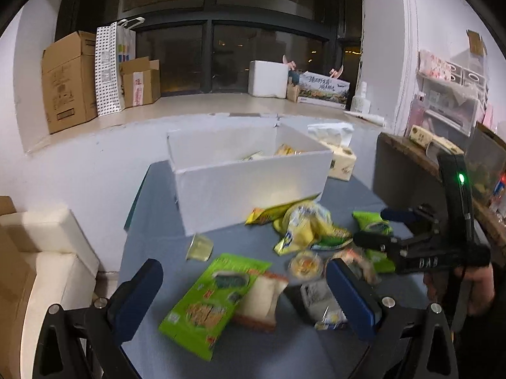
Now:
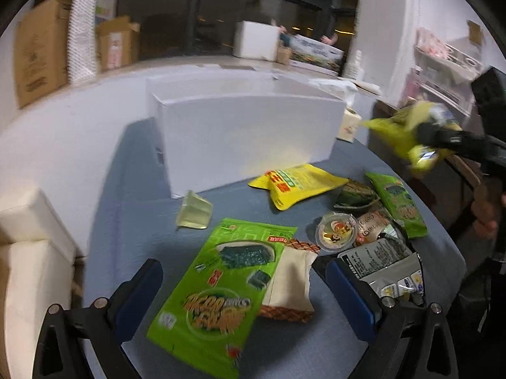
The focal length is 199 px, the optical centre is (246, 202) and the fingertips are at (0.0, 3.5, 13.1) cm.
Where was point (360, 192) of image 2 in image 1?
[336, 233]
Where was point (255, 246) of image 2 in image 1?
[237, 275]
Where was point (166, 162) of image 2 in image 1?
[180, 209]
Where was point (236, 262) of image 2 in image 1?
[223, 285]
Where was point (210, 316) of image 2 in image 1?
[201, 317]
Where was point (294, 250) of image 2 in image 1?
[266, 279]
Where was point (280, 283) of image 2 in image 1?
[251, 301]
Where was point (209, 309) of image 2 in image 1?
[201, 313]
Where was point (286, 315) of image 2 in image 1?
[252, 323]
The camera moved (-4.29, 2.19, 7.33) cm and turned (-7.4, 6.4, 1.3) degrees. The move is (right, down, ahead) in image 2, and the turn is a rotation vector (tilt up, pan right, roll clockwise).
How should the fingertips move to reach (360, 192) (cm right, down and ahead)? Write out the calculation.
Same point in image 1: (336, 233)
Lens distortion: too large to triangulate
Depth by eye ~ 23.5 cm
Right of the camera ~ 15.5 cm
Down from the camera ~ -1.4 cm
Offset = (right, down, depth) - fingertips = (15.5, -1.4, 23.5) - (0.0, 3.5, 13.1) = (15.5, -4.9, 10.4) cm
Between the fingers? no
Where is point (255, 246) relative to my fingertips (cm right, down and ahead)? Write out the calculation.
Same point in image 1: (237, 275)
Lens distortion: small
Without the rotation = (237, 275) rotated by (7.4, -6.4, -1.3) degrees = (217, 248)
Shift in x = 217 - 255 = -38 px
Pixels from centre = 217 - 246 = -29 px
Depth = (focal length * move right - pixels from centre * move ahead) / shift = (199 * (-4.29) - (-29) * 7.33) / (-38) = (-853.71 - (-212.57)) / (-38) = -641.14 / (-38) = 16.9 cm
Right of the camera = (x - centre x) * depth / focal length = (255 - 246) * 16.9 / 199 = 0.8 cm
Down from the camera = (y - centre y) * depth / focal length = (246 - 202) * 16.9 / 199 = 3.7 cm
Offset = (right, down, depth) - fingertips = (0.8, 3.7, 16.9) - (0.0, 3.5, 13.1) = (0.8, 0.2, 3.8) cm
Between the fingers? no
